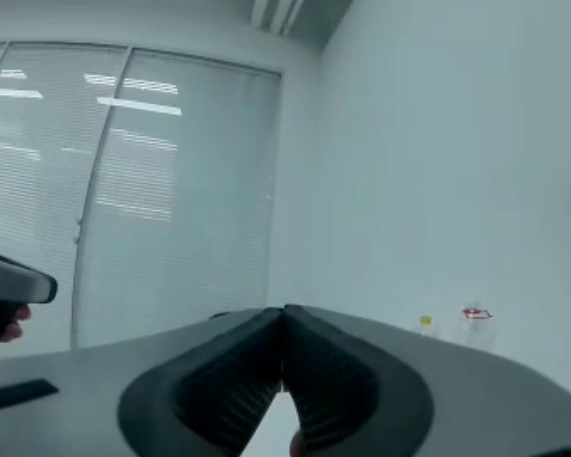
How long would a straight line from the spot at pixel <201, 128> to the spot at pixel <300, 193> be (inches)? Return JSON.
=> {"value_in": 30.4}
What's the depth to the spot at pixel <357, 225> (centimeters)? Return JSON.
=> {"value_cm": 110.5}
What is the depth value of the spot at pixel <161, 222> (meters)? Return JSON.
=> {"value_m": 1.451}
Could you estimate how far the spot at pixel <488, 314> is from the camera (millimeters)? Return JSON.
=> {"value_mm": 508}
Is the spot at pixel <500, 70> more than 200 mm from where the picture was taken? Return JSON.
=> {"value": true}
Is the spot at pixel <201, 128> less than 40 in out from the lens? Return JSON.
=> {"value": false}
